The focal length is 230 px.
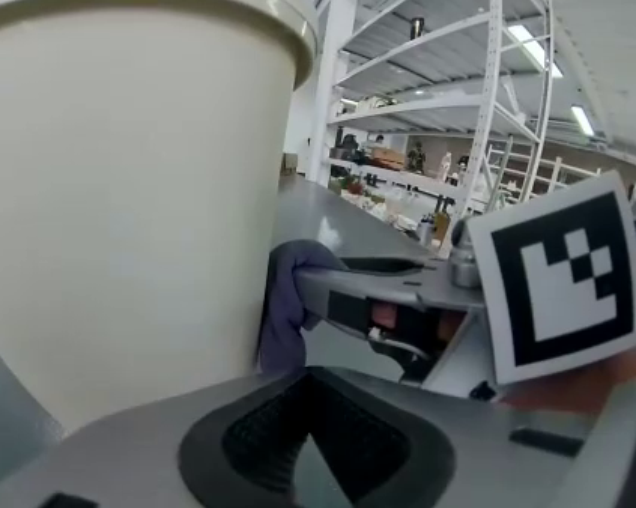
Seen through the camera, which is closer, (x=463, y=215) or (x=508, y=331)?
(x=508, y=331)

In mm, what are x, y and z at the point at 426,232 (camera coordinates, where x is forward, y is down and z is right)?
(1476, -148, 740)

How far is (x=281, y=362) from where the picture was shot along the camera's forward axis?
0.16 metres

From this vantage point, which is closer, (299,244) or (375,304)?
(375,304)

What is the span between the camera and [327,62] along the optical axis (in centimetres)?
209.9

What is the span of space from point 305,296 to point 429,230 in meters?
1.52

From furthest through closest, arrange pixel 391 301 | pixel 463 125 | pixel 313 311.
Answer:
pixel 463 125 → pixel 313 311 → pixel 391 301

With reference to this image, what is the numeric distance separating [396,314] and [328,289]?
1.62 inches

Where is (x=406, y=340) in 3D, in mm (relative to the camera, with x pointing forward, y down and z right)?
(114, 46, 48)

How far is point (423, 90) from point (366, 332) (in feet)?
8.25

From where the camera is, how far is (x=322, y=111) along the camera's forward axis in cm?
229.1

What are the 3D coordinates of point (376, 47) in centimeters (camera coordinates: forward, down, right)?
(177.6, -206.4, 61.5)

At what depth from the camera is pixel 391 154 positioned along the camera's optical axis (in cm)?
193.0

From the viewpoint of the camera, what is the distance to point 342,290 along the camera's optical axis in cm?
12.6

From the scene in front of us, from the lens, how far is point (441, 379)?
0.09m

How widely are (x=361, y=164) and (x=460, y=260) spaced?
179.7 cm

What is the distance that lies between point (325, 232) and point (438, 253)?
1.846 ft

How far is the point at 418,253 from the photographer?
0.97 metres

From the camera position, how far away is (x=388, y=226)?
4.299ft

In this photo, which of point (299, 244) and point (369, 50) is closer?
point (299, 244)

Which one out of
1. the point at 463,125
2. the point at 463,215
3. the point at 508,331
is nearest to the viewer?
the point at 508,331

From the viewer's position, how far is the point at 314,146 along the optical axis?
246.0 centimetres

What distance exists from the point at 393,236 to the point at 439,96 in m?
0.77
